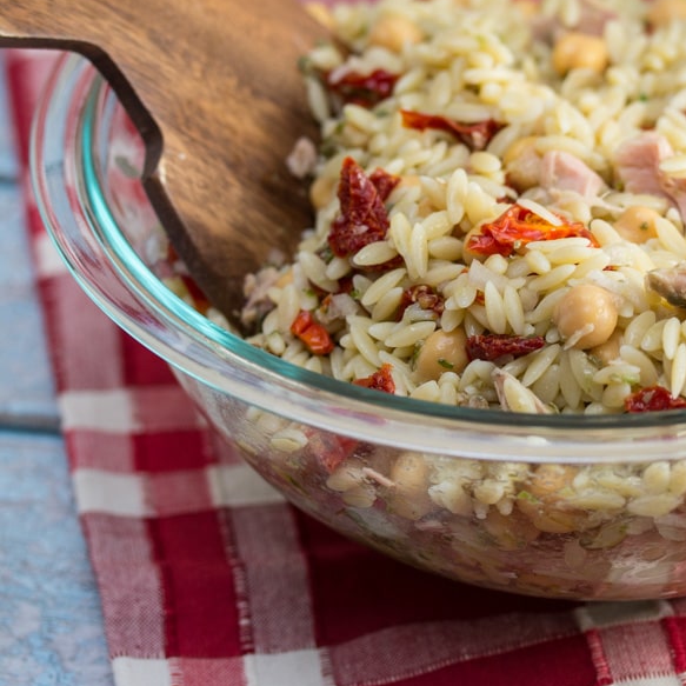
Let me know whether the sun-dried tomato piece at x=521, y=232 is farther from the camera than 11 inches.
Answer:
Yes
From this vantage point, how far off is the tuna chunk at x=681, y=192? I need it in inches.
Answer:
Approx. 14.7 inches
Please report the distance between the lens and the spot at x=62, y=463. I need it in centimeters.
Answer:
Approx. 41.9 centimeters
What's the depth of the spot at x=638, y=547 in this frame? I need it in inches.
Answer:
Approx. 13.2 inches
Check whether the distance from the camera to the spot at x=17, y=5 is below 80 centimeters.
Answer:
Yes
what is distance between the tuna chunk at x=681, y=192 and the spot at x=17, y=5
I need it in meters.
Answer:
Approx. 0.131 meters
